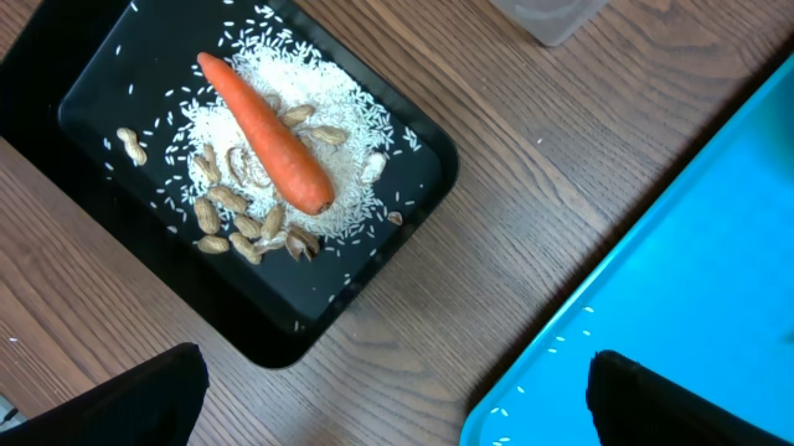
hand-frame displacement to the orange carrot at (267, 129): left: 3.1 inches / up: 0.6 inches / forward: 6.8 inches
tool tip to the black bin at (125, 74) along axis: 9.0 inches
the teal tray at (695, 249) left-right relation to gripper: right
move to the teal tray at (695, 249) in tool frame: right: 7.4 inches / down: 2.1 inches / forward: 5.9 inches
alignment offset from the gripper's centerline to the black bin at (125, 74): left: 7.6 inches / up: 1.7 inches
